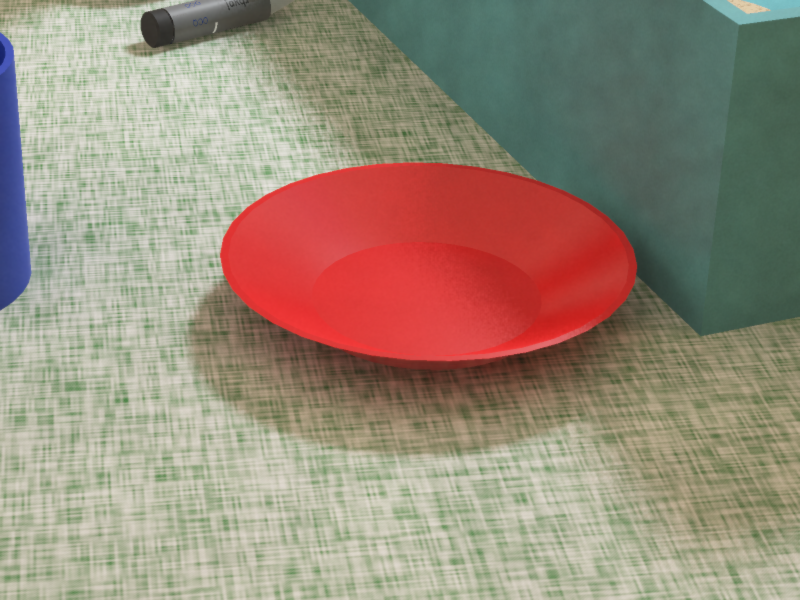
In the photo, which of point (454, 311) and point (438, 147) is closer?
point (454, 311)

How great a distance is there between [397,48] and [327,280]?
24.1 centimetres

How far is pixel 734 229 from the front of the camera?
2.184 feet

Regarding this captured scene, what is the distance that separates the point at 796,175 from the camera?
2.181 ft

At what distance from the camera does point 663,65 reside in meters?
0.676

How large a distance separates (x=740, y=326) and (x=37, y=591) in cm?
28.0

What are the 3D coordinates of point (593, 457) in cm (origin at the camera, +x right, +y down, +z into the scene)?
(6.3, 5.1, 61.4)

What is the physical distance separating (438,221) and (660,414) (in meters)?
0.142

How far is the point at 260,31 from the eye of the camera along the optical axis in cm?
92.9

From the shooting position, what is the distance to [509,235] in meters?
0.729

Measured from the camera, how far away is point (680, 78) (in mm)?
666

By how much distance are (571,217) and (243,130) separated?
0.176m

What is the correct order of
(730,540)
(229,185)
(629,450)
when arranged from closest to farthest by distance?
(730,540) → (629,450) → (229,185)

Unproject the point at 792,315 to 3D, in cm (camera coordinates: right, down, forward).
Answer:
(14.5, 0.6, 69.6)

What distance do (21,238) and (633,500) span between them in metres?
0.248

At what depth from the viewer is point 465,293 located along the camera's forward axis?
0.698m

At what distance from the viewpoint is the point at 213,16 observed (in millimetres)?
913

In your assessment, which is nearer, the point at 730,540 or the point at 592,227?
the point at 730,540

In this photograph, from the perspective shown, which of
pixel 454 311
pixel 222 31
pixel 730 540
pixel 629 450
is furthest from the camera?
pixel 222 31

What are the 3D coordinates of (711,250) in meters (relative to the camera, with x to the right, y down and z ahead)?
(0.110, -0.017, 0.666)

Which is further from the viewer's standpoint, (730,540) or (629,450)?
(629,450)

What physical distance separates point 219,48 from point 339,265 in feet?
0.759

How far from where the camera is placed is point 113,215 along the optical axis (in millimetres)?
754
